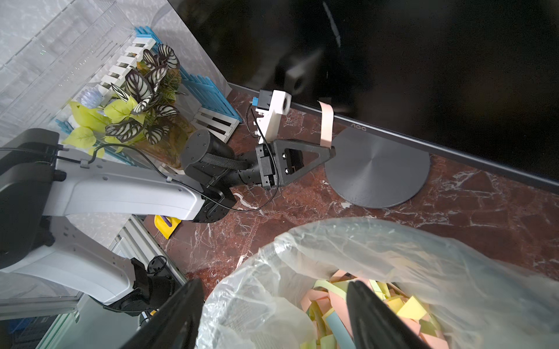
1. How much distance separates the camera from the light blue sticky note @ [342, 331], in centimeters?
around 27.5 centimetres
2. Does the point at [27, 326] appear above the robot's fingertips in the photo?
no
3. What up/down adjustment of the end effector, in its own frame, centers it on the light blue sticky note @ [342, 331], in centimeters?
down: 21.7 centimetres
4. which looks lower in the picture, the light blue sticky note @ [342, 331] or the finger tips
the light blue sticky note @ [342, 331]
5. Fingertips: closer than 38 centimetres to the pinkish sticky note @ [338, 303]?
yes
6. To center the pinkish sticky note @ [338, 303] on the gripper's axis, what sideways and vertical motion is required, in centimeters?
right: 9.6 centimetres, down: 20.0 centimetres
